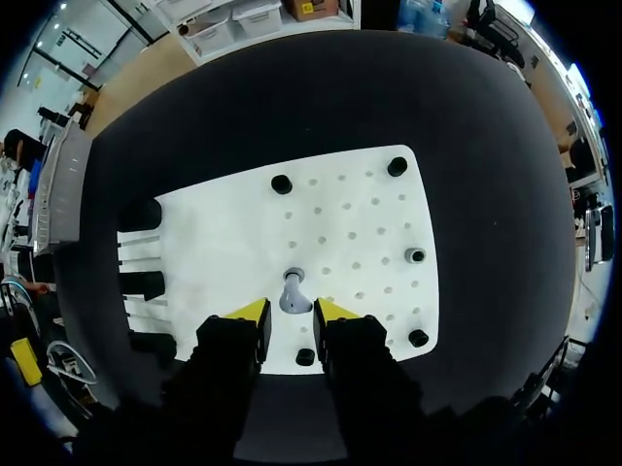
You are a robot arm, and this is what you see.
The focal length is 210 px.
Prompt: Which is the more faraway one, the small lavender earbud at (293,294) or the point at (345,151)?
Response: the point at (345,151)

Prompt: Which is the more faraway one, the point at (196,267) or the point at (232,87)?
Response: the point at (232,87)

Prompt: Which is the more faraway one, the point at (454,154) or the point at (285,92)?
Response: the point at (285,92)

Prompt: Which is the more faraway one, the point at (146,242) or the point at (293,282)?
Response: the point at (146,242)

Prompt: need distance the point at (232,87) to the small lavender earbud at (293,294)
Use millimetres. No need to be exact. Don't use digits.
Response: one hundred ninety-nine millimetres

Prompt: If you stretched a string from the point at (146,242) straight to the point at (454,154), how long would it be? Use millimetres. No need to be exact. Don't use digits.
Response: two hundred eighty-six millimetres

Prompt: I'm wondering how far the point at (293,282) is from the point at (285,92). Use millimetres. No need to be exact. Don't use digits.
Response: one hundred fifty-eight millimetres

